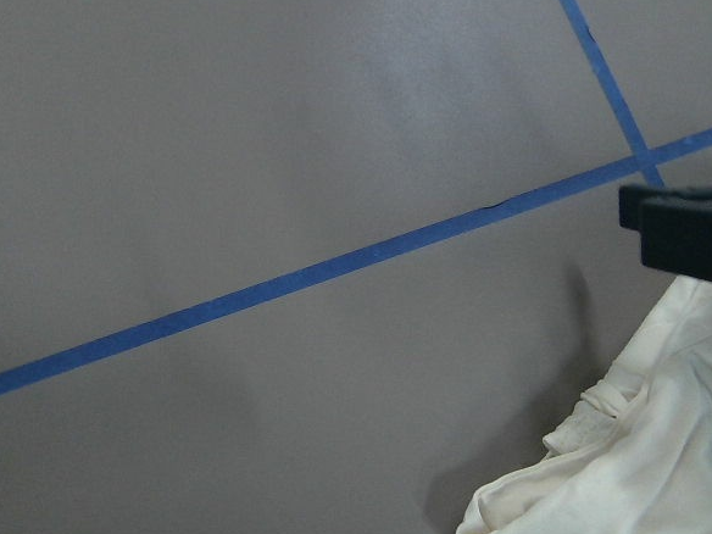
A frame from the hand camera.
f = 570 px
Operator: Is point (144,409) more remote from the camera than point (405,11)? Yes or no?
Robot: no
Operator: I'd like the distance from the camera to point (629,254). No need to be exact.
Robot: The estimated depth of point (629,254) from the camera is 0.31 m.
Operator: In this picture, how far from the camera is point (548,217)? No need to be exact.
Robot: Relative to the camera, point (548,217) sits at a depth of 0.31 m.
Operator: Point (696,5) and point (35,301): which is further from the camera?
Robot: Of point (696,5) and point (35,301), the one with the larger depth is point (696,5).
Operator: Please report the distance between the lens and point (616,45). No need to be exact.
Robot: The z-distance from the camera to point (616,45) is 0.34 m.
